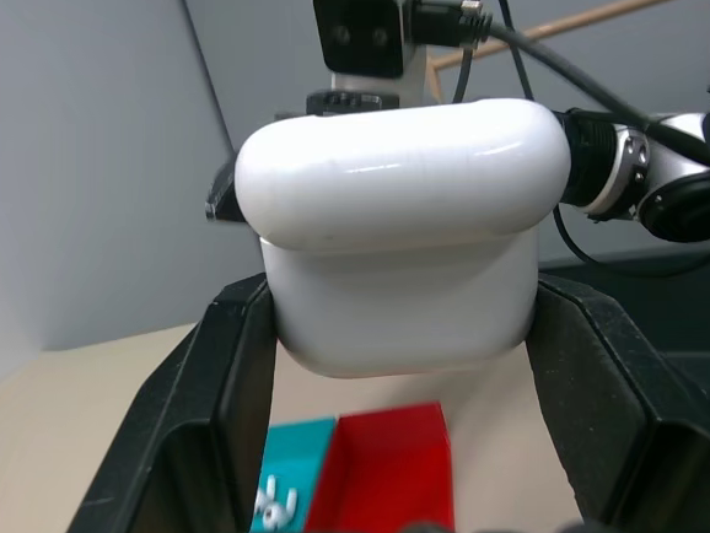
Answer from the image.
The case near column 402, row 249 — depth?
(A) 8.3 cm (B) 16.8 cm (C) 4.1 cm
(A)
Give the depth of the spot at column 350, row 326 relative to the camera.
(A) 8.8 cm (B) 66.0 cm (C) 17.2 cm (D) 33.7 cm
(A)
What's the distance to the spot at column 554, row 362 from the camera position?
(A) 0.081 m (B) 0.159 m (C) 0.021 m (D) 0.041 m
(A)
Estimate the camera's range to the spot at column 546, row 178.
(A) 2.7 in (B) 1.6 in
(A)
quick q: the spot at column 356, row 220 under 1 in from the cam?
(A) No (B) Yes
(A)
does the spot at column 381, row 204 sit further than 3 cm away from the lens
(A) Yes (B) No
(A)
